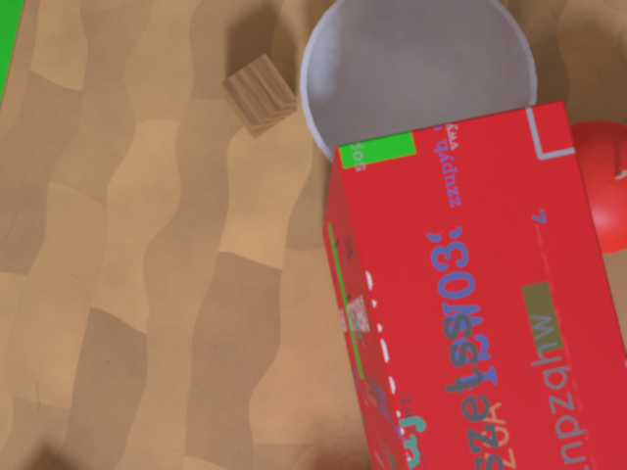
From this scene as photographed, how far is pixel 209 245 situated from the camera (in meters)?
0.454

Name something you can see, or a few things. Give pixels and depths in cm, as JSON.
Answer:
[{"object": "bowl", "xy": [410, 67], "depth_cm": 46.0}]

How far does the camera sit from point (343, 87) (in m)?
0.456

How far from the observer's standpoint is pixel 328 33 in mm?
442

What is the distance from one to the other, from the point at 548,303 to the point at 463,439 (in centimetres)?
4.2

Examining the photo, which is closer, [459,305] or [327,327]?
[459,305]

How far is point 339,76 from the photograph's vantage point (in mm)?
455

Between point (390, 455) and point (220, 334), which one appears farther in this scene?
point (220, 334)

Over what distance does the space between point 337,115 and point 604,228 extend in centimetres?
14.2

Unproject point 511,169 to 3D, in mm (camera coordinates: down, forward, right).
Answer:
(-18, 240, 54)

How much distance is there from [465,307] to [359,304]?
0.171 feet

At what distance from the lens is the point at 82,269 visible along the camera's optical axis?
17.78 inches

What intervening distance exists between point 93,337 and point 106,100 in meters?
0.122

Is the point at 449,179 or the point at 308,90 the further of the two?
the point at 308,90

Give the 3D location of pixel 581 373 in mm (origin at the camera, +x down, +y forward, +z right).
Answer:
(37, 234, 71)

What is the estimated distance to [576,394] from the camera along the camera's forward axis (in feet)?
0.767

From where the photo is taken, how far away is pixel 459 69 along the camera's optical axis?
0.461 metres

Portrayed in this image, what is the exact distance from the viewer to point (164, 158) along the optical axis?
45.8cm
